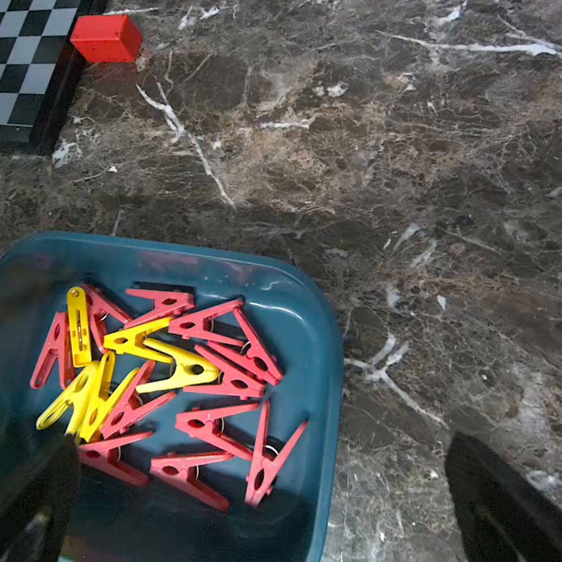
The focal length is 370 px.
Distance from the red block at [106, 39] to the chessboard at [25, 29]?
Roughly 105 mm in a straight line.
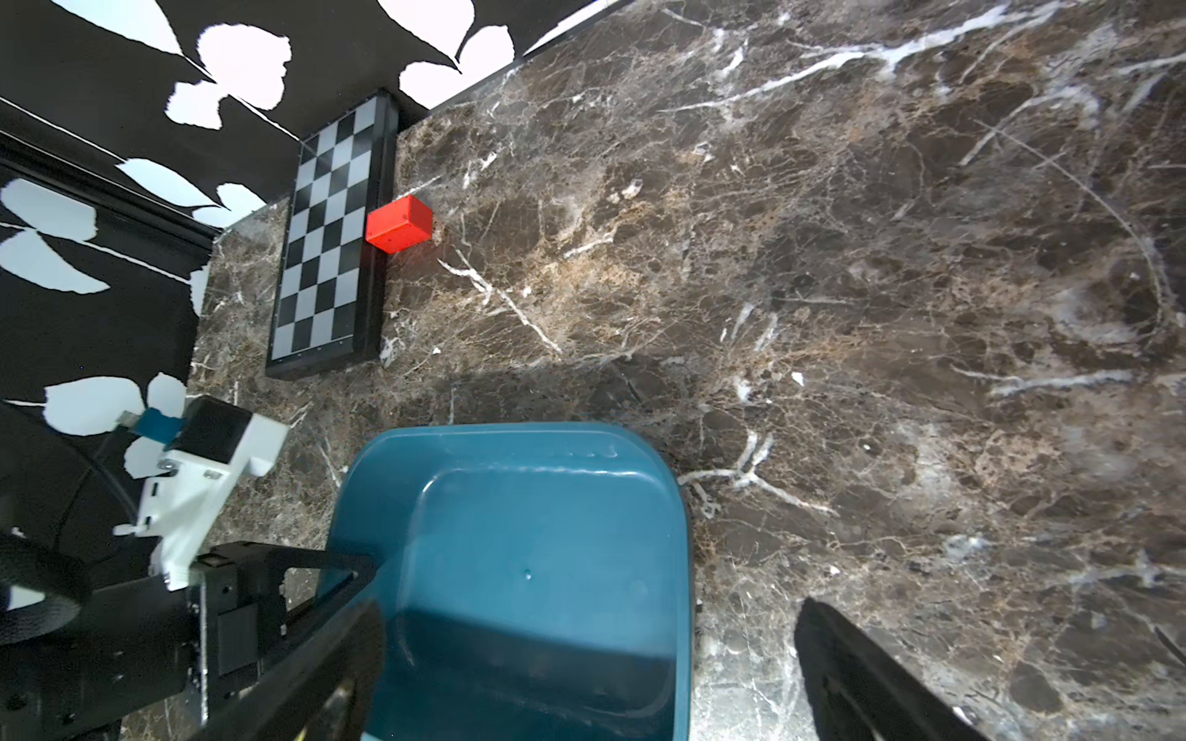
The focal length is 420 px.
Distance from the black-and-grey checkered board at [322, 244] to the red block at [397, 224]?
Roughly 112 mm in a straight line.
